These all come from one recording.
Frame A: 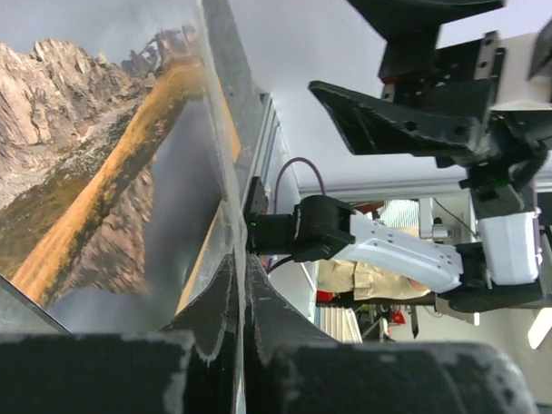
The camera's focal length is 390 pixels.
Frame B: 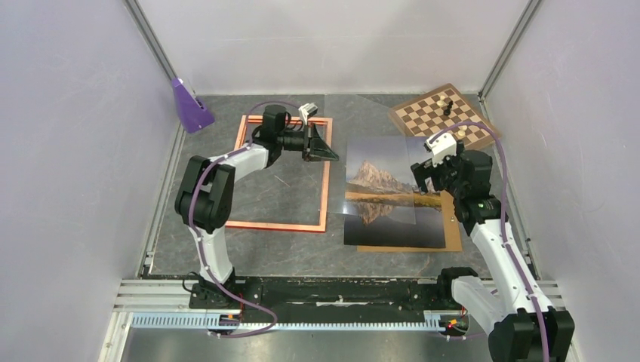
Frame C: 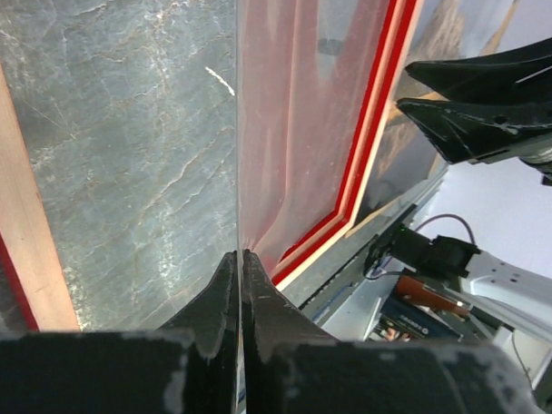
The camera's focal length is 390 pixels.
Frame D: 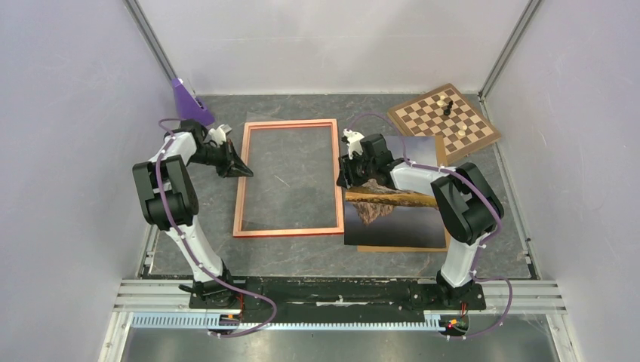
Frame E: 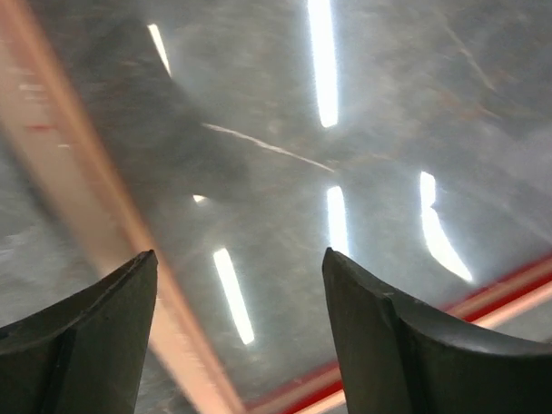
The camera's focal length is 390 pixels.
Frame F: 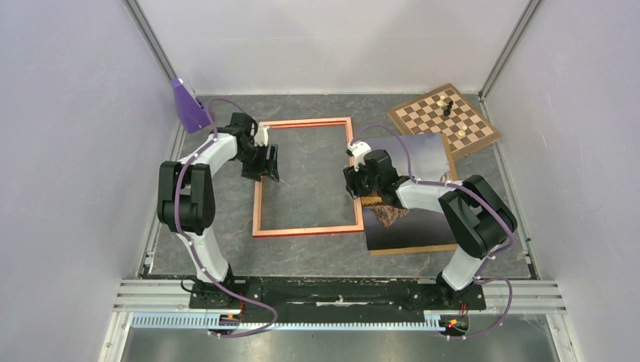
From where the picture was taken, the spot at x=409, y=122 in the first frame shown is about 12 inches away.
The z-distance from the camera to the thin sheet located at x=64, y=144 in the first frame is 10 inches.
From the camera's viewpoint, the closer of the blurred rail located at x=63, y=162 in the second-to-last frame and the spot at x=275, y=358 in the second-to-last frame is the blurred rail located at x=63, y=162 in the second-to-last frame.
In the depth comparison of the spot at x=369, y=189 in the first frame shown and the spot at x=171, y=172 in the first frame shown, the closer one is the spot at x=171, y=172 in the first frame shown.
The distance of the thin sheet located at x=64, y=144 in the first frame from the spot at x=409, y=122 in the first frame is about 10 inches.
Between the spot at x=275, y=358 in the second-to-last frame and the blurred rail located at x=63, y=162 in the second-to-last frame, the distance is 7 inches.
